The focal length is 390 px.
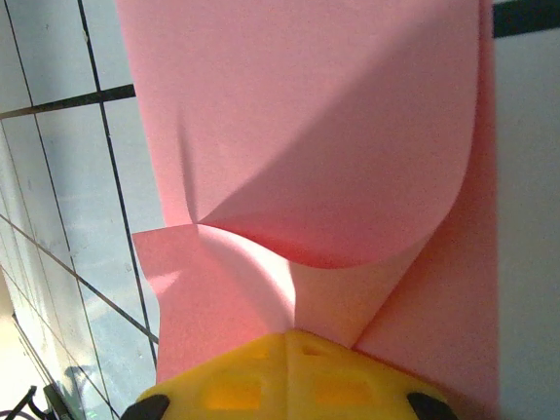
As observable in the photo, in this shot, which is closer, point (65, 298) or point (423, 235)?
point (423, 235)

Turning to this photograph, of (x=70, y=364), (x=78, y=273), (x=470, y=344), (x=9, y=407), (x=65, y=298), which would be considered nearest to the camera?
(x=470, y=344)

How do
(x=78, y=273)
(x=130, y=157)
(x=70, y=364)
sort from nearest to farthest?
(x=130, y=157) → (x=78, y=273) → (x=70, y=364)

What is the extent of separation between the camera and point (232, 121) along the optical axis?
8.9 cm

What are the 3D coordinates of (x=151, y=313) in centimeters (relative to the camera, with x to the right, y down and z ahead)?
(-5.3, 4.3, 15.8)

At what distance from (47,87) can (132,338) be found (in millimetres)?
127

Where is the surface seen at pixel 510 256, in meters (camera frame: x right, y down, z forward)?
(0.032, 0.006, 0.053)

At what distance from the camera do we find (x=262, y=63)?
77 millimetres

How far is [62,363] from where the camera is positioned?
0.370m

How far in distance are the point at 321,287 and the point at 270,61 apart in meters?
0.047

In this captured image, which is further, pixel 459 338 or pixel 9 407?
pixel 9 407

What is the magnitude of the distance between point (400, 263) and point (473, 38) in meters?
0.036

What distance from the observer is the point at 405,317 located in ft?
0.225

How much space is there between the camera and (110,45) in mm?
122

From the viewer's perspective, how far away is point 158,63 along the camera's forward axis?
0.105 meters

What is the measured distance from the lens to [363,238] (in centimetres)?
7.1

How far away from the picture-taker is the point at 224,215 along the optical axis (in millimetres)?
100

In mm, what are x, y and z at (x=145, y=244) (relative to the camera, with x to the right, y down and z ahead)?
(-43, 11, 121)

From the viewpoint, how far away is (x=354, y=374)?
7.0 centimetres

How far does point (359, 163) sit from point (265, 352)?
0.141 feet

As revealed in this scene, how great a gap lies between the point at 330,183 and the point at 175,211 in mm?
62

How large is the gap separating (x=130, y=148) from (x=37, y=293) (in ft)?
1.050

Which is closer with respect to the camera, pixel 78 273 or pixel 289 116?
pixel 289 116
